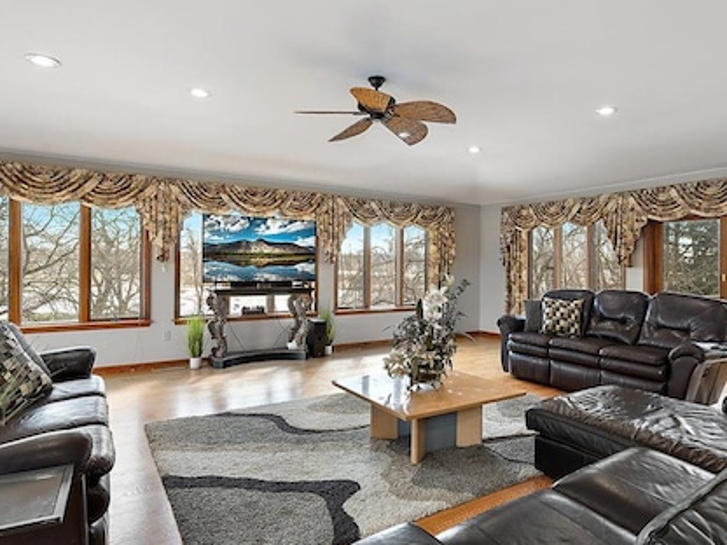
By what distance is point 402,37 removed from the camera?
8.69 feet

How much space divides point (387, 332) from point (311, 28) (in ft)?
18.8

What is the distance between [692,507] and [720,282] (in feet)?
18.4

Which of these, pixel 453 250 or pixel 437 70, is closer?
pixel 437 70

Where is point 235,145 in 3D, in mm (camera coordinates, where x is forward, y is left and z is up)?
(5162, 1241, 1262)

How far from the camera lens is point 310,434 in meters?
3.82

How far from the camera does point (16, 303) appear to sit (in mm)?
5880

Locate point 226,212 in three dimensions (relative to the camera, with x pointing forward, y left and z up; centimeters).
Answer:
(666, 171, 77)

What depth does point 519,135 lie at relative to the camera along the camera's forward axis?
4.47 metres

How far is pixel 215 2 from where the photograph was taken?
7.97ft

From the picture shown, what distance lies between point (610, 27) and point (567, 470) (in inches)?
95.2

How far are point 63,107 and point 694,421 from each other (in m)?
4.84

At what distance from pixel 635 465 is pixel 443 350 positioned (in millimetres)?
1614

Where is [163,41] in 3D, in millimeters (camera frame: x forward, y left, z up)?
(2872, 1066, 1262)

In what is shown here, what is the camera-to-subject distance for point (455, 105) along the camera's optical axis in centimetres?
372

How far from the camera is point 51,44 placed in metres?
3.00

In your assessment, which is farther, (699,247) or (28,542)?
(699,247)

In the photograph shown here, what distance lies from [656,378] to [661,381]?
5cm

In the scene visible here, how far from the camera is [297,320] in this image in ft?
22.4

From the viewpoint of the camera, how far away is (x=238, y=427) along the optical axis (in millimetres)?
4032

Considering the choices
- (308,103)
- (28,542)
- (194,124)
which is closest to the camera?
(28,542)

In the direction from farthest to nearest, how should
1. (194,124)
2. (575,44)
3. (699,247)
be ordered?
(699,247), (194,124), (575,44)

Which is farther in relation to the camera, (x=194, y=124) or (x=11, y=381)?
(x=194, y=124)
